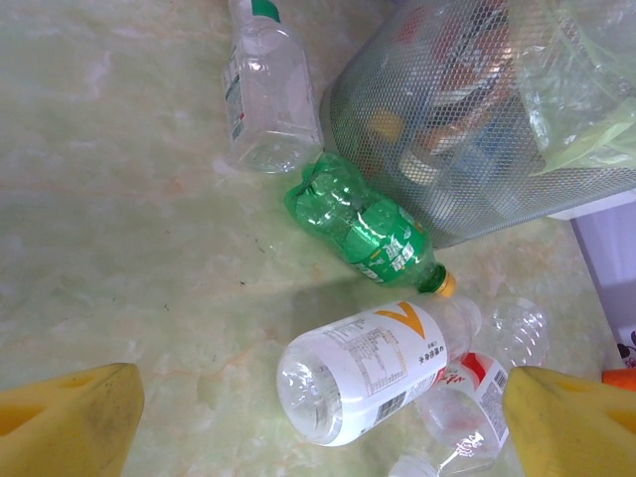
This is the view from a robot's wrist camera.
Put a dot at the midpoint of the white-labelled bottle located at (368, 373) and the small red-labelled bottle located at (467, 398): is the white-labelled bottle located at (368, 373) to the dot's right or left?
Left
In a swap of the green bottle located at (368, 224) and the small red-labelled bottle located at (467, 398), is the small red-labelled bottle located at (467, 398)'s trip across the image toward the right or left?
Left
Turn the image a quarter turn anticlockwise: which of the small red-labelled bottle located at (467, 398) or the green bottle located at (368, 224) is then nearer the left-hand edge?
The green bottle
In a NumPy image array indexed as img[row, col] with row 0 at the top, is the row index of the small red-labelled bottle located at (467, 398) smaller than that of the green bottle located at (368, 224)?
No
